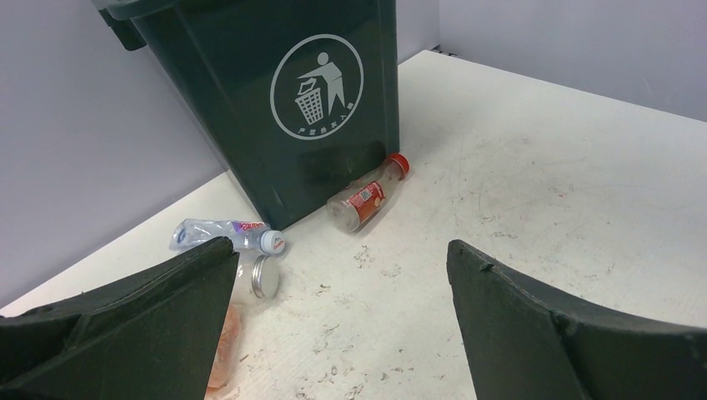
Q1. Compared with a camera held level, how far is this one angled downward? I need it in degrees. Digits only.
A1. 44

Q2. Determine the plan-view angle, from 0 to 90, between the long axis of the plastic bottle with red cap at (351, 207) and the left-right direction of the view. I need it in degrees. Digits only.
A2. 43

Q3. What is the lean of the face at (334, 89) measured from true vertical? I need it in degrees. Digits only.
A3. 4

